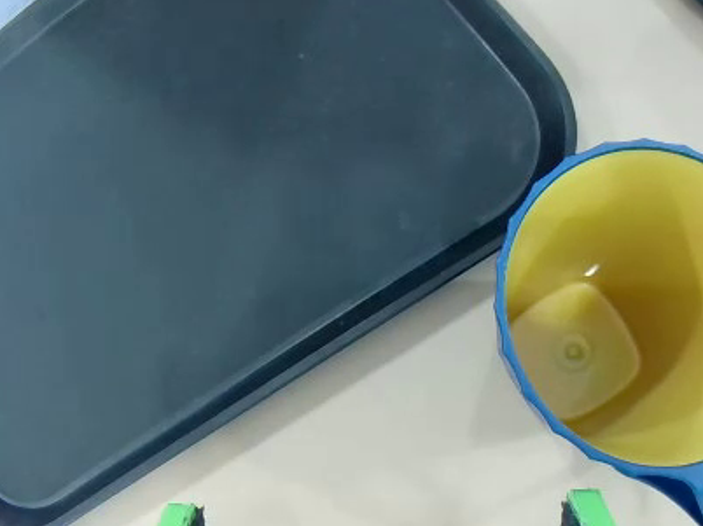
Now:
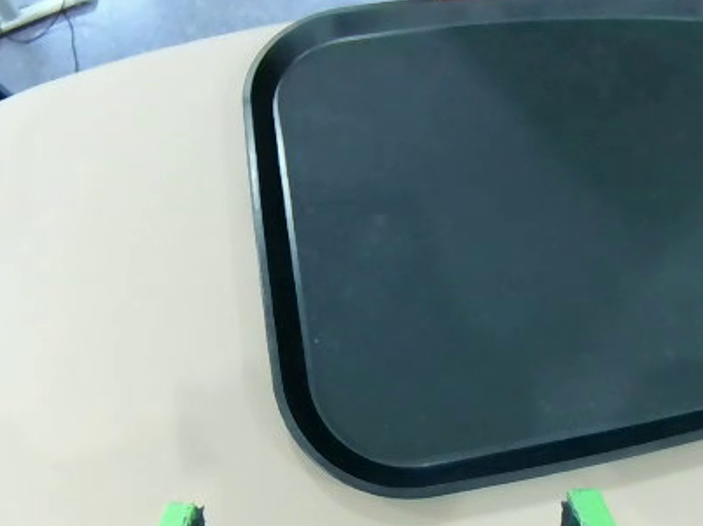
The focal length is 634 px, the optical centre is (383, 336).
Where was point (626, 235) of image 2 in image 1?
[177, 184]
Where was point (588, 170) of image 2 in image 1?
[129, 136]
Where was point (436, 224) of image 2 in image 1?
[13, 268]
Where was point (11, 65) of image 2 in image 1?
out of view
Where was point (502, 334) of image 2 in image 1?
[86, 347]
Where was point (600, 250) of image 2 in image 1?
[153, 216]
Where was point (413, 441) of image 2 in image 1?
[50, 476]
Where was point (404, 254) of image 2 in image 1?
out of view
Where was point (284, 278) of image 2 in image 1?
out of view
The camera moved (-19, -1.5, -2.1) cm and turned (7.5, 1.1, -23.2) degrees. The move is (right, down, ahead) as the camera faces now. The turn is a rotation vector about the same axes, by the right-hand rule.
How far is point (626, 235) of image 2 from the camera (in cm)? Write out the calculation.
Same point in image 1: (177, 184)
Lens distortion: too large to triangulate
Estimated depth ≈ 29.6 cm
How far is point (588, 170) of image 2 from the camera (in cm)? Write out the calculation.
Same point in image 1: (129, 136)
Lens distortion: too large to triangulate
Estimated depth ≈ 30.5 cm
